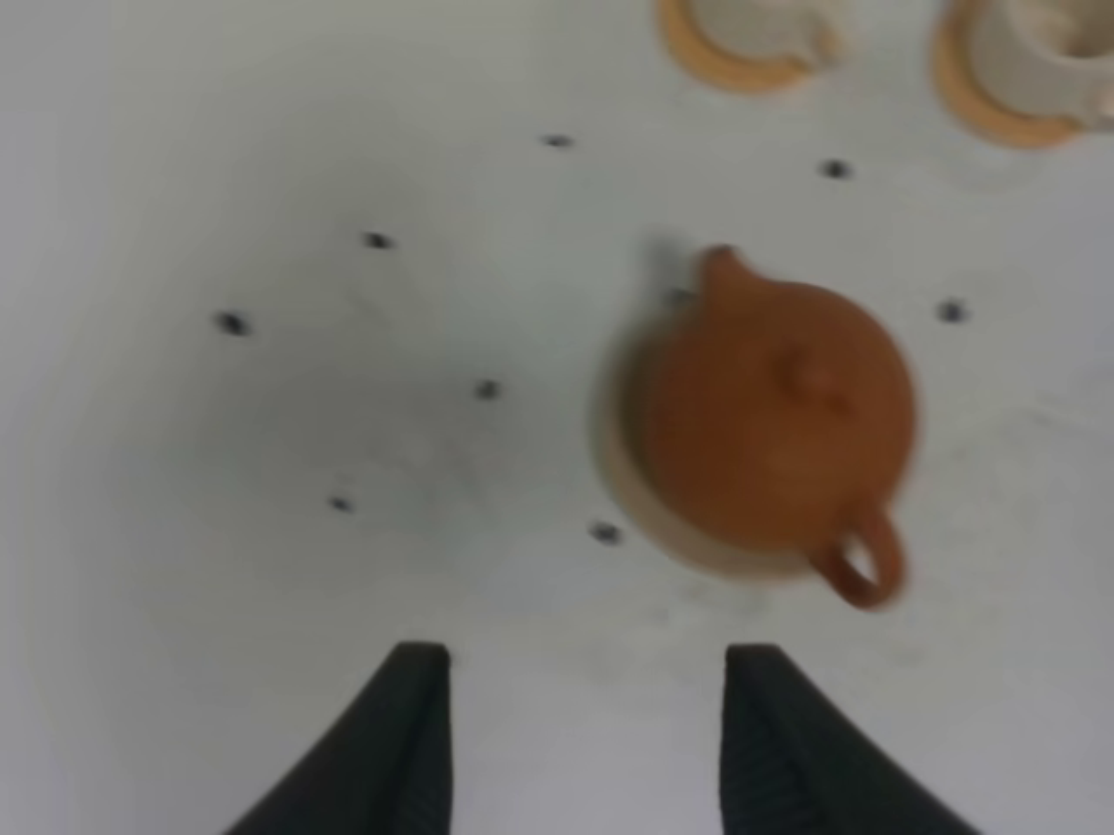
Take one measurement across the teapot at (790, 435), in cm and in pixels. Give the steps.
Real span ≈ 8.7 cm
Opposite edges: (738, 545), (854, 304)
Span in pixels = sqrt((854 - 738)^2 + (545 - 304)^2) = 267 px
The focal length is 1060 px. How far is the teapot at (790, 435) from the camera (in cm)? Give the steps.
Depth = focal length * real span / span in pixels = 1060 * 8.7 / 267 = 34.5 cm
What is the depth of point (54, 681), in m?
0.355
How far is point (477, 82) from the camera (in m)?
0.427
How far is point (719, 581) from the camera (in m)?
0.361
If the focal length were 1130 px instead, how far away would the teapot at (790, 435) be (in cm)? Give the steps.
Depth = focal length * real span / span in pixels = 1130 * 8.7 / 267 = 36.8 cm
